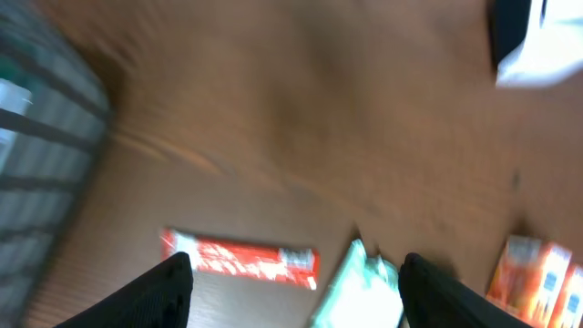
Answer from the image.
- How far ahead along the tool axis is the long red packet at column 278, row 264 from the TCP? I need it in cm.
- 15.8 centimeters
- After a 9.7 centimeters push forward along its pointing axis, is the end effector still shy of the pale green packet at column 361, row 304?
- Yes
- Which way is the pale green packet at column 361, row 304, left or right of the gripper jaws?
- Right
- Give the lateral move that would center the gripper on the long red packet at column 278, row 264. I need it in cm.
- 1.5 centimeters left
